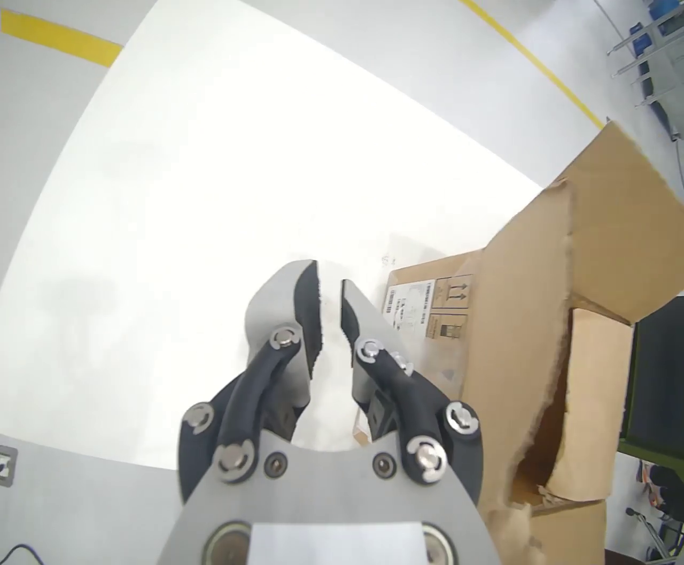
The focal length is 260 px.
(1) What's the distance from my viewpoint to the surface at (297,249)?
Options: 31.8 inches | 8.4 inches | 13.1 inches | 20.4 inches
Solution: 13.1 inches
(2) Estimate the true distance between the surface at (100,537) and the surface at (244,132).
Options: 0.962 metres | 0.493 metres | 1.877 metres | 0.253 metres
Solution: 0.493 metres
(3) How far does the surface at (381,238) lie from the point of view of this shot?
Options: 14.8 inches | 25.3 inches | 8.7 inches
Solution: 14.8 inches
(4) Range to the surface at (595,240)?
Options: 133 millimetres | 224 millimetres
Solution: 224 millimetres
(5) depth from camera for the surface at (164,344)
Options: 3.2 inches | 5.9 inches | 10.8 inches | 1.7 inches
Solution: 10.8 inches
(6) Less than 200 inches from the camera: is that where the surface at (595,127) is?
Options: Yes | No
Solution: Yes
